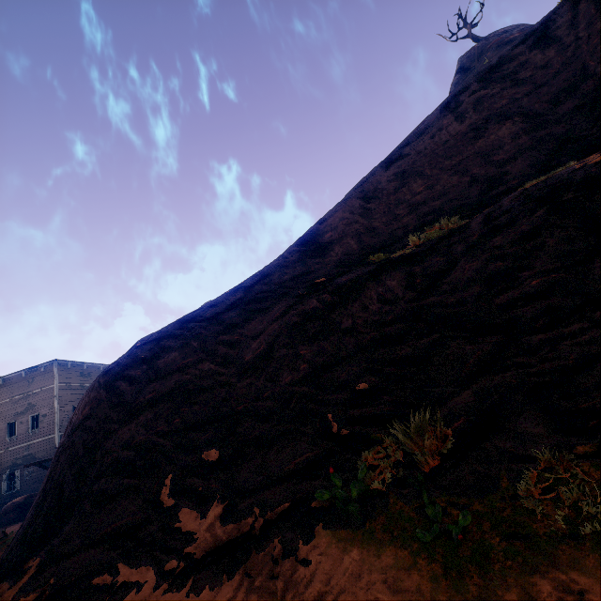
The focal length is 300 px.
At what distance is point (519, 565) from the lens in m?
2.27

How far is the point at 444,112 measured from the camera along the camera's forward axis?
12.0m

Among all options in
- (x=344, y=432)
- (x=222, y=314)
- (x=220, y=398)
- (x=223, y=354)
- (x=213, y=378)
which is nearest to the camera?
(x=344, y=432)

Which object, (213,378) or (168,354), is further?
(168,354)

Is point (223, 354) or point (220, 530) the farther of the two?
point (223, 354)

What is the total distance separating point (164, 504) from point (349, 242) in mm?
9147

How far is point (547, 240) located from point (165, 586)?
760 centimetres

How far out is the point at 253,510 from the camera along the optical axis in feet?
13.3

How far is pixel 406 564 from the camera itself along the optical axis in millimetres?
2650

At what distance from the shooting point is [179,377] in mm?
7906

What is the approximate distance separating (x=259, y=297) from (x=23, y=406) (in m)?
28.2

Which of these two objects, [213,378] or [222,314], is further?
[222,314]

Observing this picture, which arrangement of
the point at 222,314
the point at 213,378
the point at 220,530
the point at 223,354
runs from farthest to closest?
the point at 222,314 > the point at 223,354 > the point at 213,378 > the point at 220,530

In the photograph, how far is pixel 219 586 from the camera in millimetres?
3174

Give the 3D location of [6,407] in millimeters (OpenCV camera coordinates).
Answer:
(-24905, 9017, 25422)

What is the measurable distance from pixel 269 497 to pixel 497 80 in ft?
48.9

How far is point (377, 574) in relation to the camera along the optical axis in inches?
105

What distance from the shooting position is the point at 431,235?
8.59 metres

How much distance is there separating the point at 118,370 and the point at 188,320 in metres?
2.58

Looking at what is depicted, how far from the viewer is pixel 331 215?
40.1ft

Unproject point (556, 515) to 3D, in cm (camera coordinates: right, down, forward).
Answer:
(213, 179, 251)

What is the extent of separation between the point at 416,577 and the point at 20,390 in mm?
34462

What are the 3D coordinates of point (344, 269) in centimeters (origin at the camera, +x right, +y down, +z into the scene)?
(139, -100, 959)
